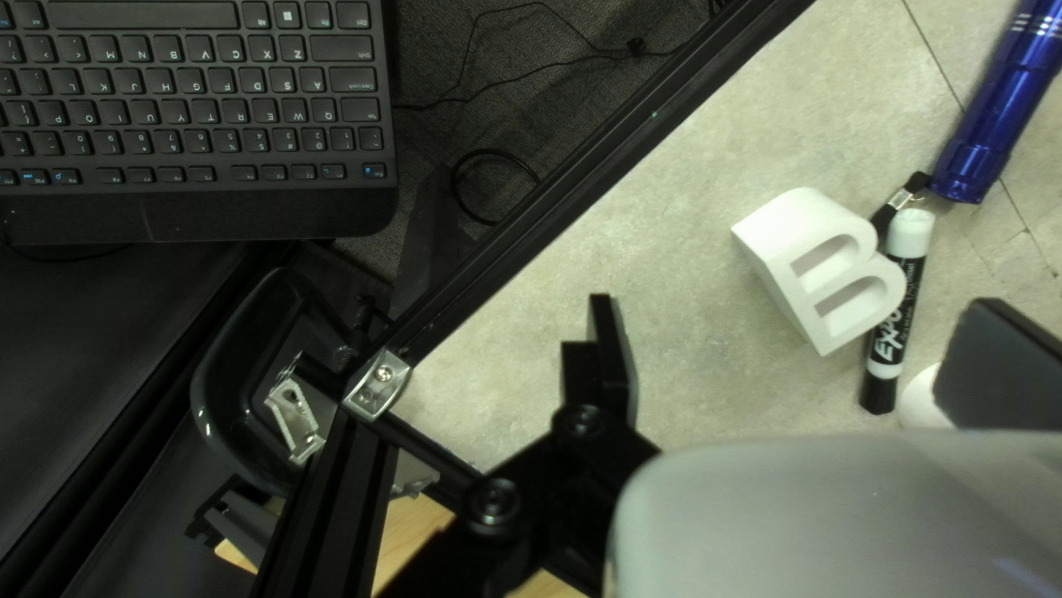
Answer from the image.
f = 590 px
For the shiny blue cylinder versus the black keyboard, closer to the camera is the shiny blue cylinder.
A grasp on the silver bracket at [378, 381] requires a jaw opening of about 25mm.
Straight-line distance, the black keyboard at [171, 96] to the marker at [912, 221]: 448mm.
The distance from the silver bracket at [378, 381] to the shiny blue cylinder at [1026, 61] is 324mm.
